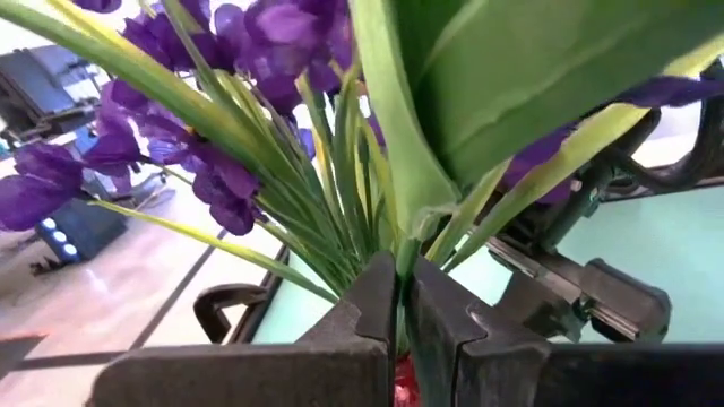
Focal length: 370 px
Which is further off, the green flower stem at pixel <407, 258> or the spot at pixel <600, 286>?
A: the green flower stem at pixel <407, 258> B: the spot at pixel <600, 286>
B
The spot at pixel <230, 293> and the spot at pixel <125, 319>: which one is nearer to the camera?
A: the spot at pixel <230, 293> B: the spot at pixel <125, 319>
A
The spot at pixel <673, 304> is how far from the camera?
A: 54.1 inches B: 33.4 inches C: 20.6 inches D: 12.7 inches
D
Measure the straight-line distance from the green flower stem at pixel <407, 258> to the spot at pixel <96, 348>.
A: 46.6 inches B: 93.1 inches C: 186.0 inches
B
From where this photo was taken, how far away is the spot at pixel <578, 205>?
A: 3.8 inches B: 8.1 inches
B
